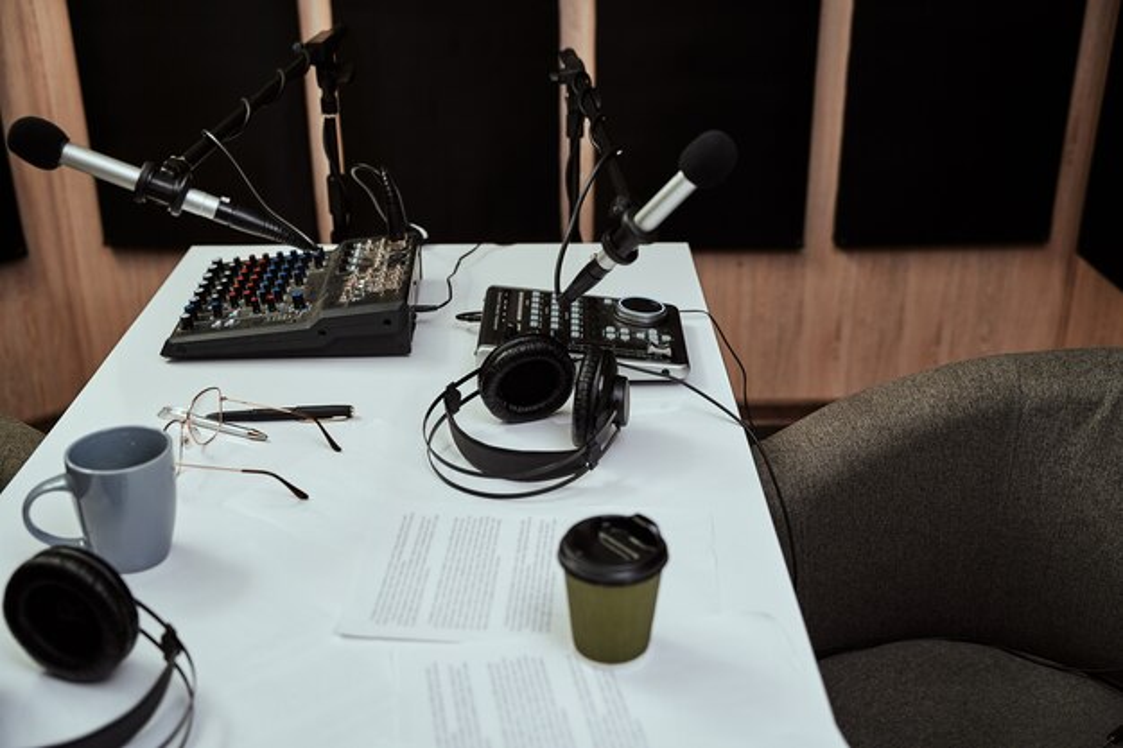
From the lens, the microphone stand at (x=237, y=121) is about 1.6 m away.
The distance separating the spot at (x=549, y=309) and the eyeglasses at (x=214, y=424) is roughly 0.3 m.
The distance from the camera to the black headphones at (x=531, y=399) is 1.5 m.
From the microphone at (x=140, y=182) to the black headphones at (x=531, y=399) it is 0.4 m.
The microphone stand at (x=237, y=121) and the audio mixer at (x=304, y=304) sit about 0.2 m from each other.
